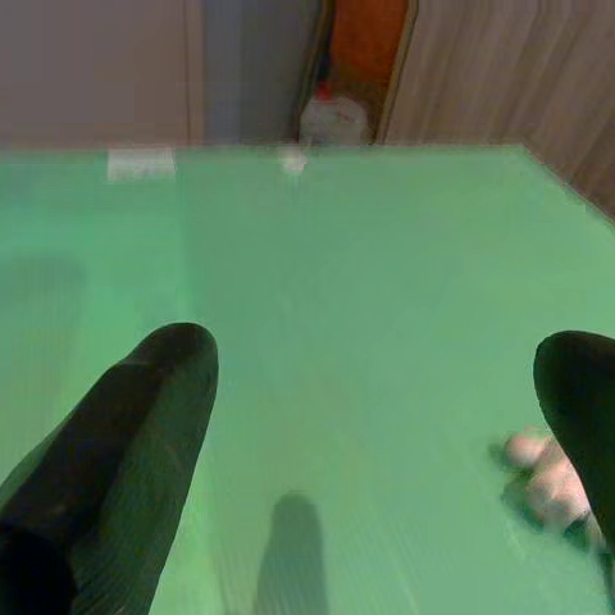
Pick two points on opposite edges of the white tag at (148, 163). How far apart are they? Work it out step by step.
True size ≈ 4.3 cm
Edges: (107, 165), (173, 163)
Apparent size = √((173 - 107)² + (165 - 163)²) = 66 px
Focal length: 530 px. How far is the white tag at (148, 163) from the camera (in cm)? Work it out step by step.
Distance from the camera = focal length · true size / apparent size = 530 · 4.3 / 66 = 34.5 cm
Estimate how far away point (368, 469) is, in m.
0.219
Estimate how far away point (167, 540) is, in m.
0.075
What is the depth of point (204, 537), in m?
0.190
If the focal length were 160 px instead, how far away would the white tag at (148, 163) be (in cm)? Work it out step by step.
Distance from the camera = focal length · true size / apparent size = 160 · 4.3 / 66 = 10.4 cm
